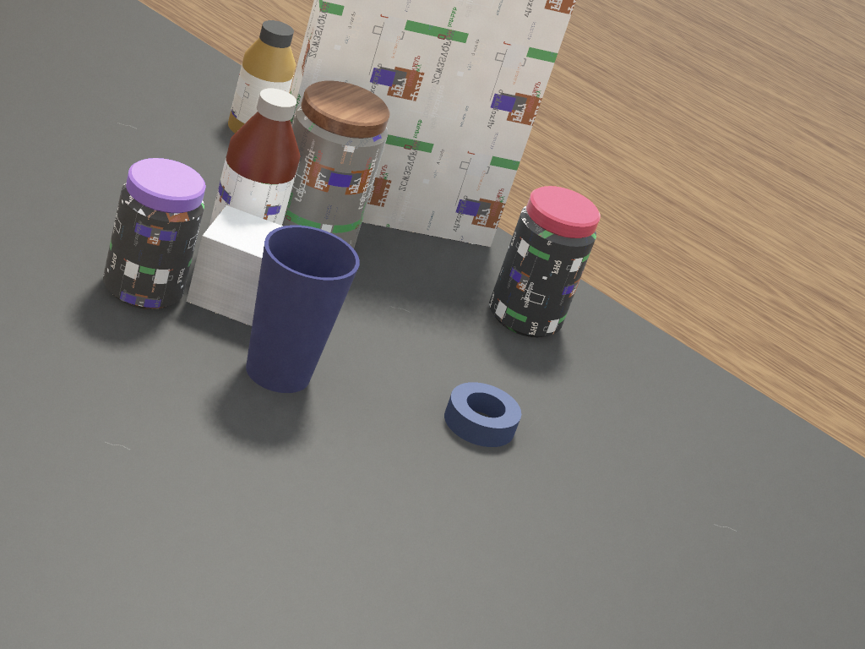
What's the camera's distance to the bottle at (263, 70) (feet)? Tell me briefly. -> That's 5.3 feet.
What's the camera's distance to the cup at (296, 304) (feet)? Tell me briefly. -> That's 4.2 feet.
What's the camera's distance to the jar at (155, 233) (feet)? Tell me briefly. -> That's 4.4 feet.
